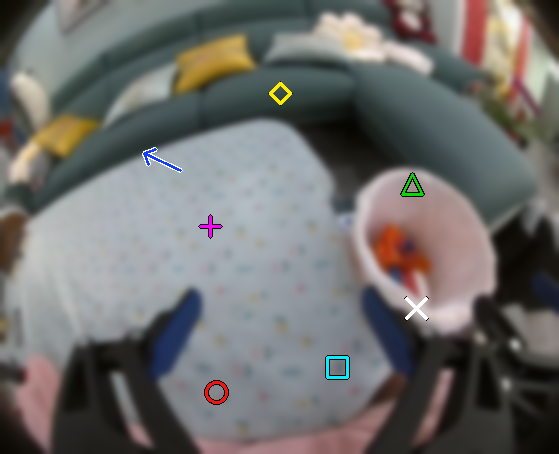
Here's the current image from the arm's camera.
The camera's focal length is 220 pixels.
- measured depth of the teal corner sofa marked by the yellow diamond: 765 millimetres.
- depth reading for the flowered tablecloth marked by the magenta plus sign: 307 millimetres.
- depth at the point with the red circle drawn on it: 179 millimetres.
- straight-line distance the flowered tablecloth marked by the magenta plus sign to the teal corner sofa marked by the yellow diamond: 720 millimetres.
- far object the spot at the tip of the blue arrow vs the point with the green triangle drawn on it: The spot at the tip of the blue arrow.
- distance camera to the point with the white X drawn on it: 179 millimetres.
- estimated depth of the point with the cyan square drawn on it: 188 millimetres.
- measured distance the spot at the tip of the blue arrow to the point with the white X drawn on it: 1047 millimetres.
